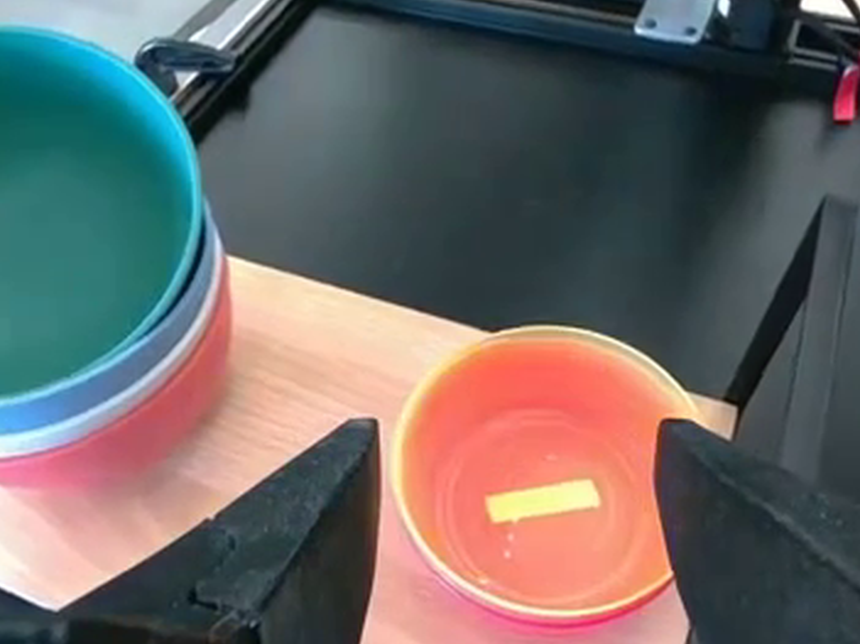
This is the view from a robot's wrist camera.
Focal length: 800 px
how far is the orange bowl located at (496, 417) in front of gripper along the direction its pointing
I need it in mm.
209 mm
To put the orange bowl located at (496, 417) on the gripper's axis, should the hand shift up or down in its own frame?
down
